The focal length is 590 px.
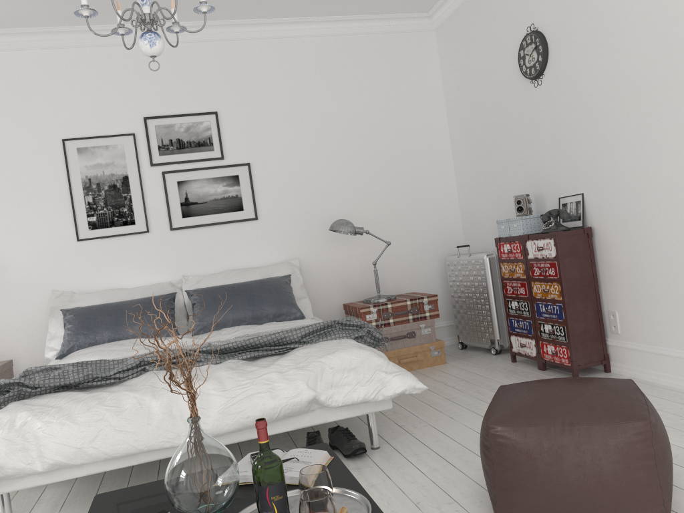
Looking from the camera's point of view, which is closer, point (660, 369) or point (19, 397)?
point (19, 397)

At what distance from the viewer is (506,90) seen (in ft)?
14.7

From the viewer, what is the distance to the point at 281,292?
14.6 ft

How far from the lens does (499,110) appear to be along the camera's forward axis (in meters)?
4.63

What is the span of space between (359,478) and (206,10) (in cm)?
220

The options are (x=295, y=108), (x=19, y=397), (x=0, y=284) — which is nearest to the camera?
(x=19, y=397)

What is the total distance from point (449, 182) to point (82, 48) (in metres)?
3.31

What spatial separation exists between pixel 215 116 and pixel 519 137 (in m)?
2.46

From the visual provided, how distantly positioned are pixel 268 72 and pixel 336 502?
4.15 metres

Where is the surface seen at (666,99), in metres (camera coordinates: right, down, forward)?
(1.69, -0.82, 3.08)

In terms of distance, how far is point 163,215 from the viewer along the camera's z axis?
15.9ft

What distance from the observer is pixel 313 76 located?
17.0 feet

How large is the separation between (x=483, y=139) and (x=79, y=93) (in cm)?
328

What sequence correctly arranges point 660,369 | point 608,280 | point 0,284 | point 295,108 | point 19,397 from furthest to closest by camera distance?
point 295,108
point 0,284
point 608,280
point 660,369
point 19,397

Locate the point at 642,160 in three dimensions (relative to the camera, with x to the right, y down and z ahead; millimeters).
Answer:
(1672, -534, 3298)

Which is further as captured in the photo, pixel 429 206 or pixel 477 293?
pixel 429 206

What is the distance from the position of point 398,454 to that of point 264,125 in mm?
3172

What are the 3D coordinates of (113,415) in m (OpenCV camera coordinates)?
(-0.99, 0.69, 2.55)

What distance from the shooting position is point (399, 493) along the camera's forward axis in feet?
7.91

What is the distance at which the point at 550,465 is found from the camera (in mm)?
1885

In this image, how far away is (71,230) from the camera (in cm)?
466

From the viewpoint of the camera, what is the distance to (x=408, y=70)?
5414 millimetres

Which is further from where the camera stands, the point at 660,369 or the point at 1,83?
the point at 1,83
